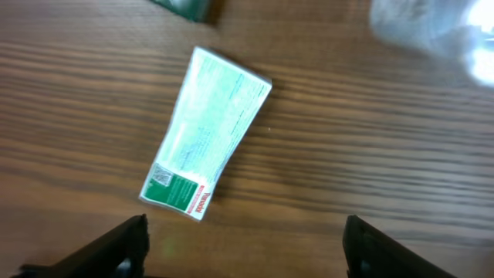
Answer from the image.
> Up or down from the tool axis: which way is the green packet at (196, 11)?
Up
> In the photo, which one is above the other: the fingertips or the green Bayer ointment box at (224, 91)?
The green Bayer ointment box at (224, 91)
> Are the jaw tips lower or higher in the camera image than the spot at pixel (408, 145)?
Lower
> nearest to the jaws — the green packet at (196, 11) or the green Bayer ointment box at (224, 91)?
The green Bayer ointment box
